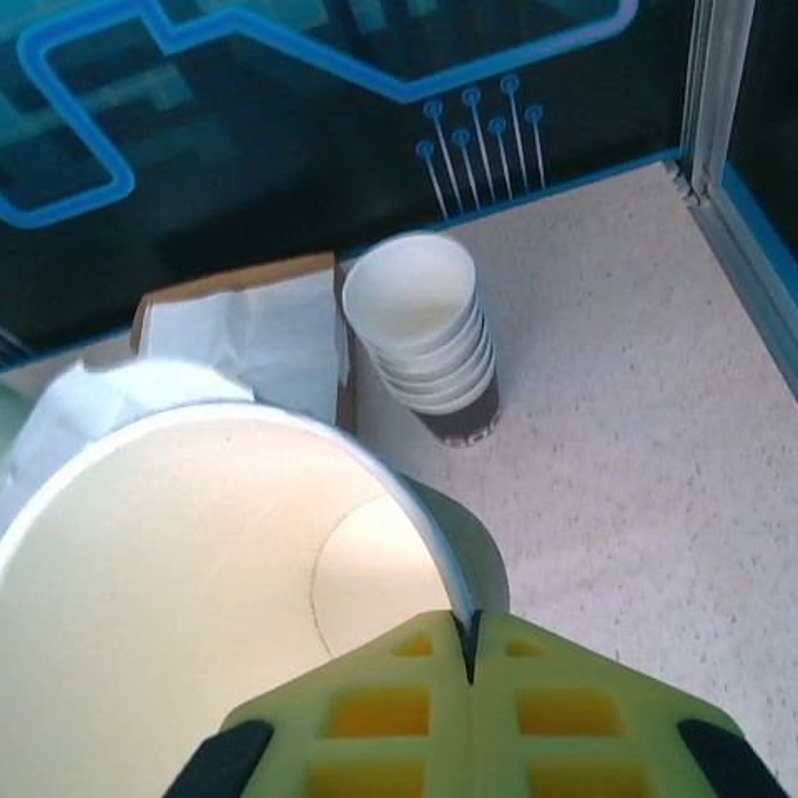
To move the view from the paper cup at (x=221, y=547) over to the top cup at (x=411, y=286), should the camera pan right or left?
right
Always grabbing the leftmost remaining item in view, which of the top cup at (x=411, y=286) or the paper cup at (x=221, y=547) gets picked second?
the top cup
